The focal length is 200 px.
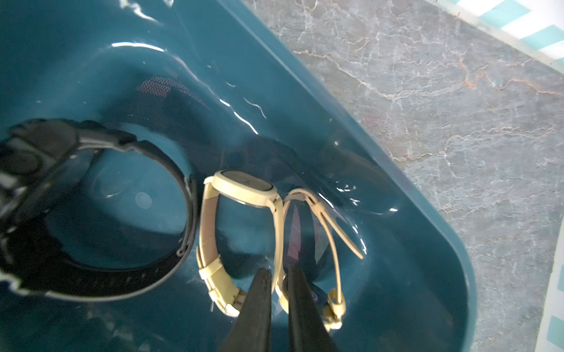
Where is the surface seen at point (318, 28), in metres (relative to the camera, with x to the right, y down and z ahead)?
(0.028, -0.093, 0.138)

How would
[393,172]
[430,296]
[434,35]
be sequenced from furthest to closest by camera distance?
[434,35] → [430,296] → [393,172]

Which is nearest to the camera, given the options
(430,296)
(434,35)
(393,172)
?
(393,172)

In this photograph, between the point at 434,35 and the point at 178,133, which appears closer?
the point at 178,133

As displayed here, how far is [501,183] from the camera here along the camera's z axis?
7.17 inches

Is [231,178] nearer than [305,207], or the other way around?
[231,178]

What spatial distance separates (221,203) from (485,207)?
9.09 inches

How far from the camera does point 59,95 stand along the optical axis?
0.334 ft

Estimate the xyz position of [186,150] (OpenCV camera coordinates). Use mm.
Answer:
(-54, -12, 118)

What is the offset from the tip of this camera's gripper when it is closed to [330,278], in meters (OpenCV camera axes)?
(0.037, 0.021, 0.045)

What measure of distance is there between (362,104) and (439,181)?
0.305 feet

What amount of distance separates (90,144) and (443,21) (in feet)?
0.82

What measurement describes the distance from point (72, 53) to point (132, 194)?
0.07 metres

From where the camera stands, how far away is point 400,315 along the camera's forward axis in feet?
0.38

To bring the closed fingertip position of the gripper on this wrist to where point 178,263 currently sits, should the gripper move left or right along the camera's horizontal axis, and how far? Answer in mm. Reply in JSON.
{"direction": "left", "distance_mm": 52}

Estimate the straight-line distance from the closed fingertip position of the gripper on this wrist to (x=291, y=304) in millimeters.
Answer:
27

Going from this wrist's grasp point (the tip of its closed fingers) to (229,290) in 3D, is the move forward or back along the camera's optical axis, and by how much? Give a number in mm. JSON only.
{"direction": "forward", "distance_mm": 21}

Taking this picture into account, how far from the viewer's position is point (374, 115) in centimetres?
15.0

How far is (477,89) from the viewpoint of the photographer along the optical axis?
17.1cm

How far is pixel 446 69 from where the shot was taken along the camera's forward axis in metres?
0.16

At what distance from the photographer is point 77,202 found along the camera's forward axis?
4.25 inches

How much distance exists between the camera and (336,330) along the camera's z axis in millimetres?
138

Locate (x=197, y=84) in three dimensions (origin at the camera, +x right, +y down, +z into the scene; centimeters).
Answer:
(-4.7, -4.7, 11.4)

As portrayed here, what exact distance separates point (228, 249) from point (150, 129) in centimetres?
8.3

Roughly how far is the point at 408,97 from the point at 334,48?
0.230ft

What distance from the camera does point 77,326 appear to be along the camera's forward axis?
10.2 cm

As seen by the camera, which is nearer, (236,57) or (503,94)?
(236,57)
